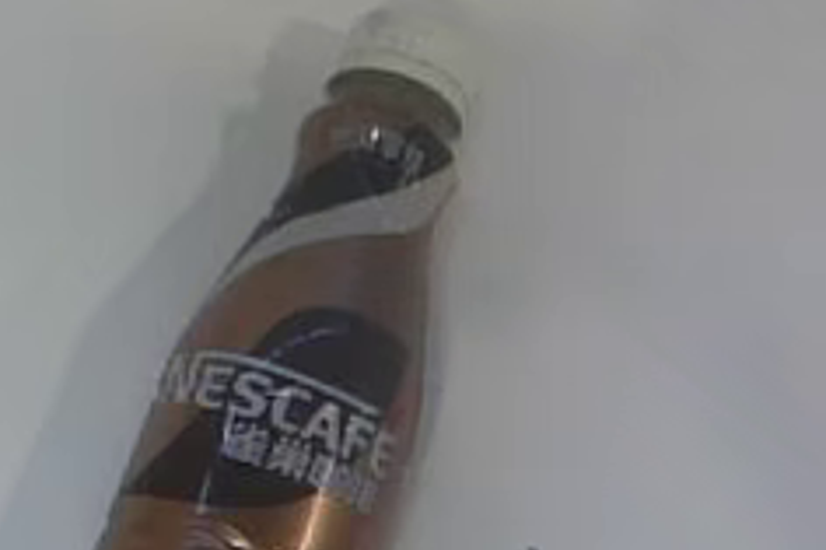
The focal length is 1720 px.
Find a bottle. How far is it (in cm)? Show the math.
Pixel: (257, 506)
Opposite edges: (198, 317), (421, 400)
Span in the image = sqrt((421 - 198)**2 + (400 - 317)**2) = 238 px
Actual span ~ 5.1 cm
Distance from the camera = focal length * actual span / span in the image = 1720 * 5.1 / 238 = 36.9 cm
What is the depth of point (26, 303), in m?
0.407
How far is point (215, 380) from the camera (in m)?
0.356
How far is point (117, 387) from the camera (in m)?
0.407
